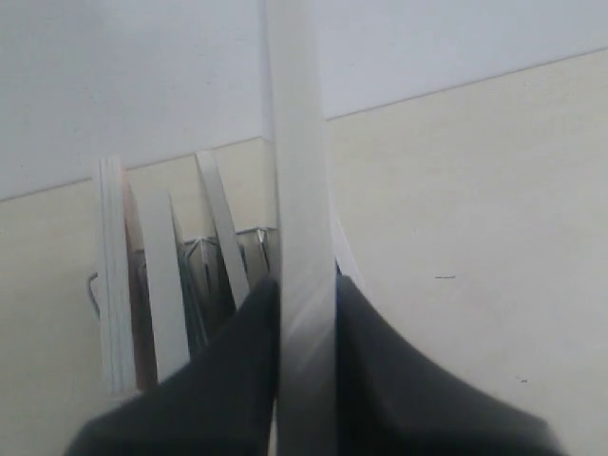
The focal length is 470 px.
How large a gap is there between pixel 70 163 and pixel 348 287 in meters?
0.46

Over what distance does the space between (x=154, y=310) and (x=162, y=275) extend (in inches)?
0.81

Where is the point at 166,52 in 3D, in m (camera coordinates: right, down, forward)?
(-0.119, -0.135, 0.413)

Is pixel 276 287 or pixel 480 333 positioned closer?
pixel 276 287

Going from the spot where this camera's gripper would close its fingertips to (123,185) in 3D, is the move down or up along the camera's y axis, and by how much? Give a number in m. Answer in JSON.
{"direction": "up", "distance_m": 0.045}

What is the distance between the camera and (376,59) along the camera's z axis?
0.53m

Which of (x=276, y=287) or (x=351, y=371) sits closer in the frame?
(x=351, y=371)

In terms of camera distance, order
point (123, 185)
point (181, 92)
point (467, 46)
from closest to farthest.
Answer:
point (123, 185), point (181, 92), point (467, 46)

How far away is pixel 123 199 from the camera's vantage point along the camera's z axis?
296 millimetres

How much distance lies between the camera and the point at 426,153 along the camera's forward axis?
1.933 ft

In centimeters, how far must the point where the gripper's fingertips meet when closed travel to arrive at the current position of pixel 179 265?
17.9

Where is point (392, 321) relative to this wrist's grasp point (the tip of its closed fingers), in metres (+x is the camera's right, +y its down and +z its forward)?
(0.092, 0.087, 0.365)

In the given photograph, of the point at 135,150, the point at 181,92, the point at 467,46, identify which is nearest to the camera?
the point at 181,92

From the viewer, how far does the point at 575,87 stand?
0.66 metres

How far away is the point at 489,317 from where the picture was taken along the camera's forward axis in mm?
496

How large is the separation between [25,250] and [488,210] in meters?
0.51

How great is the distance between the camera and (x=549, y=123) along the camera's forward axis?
0.63 meters

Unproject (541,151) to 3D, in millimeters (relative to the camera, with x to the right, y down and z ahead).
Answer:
(307, -71, 605)

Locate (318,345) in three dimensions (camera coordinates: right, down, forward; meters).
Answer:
(0.003, 0.028, 0.094)

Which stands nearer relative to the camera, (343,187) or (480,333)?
(480,333)

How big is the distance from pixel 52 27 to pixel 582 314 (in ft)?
1.87

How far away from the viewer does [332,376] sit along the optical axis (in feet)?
0.30

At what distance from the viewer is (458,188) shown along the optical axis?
1.864 feet

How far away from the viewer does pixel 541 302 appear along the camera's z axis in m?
0.51

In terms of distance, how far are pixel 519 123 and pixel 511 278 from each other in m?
0.23

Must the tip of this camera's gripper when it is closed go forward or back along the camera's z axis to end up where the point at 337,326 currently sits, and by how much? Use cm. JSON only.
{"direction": "back", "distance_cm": 2.5}
